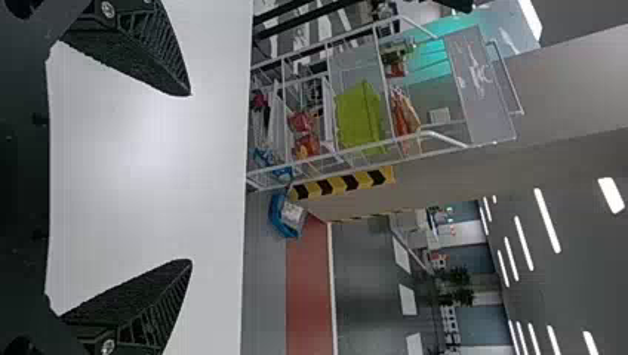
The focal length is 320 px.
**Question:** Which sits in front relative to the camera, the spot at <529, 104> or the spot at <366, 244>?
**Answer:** The spot at <529, 104>

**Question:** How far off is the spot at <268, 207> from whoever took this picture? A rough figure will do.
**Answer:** 226 cm

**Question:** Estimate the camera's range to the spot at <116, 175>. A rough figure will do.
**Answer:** 29 cm

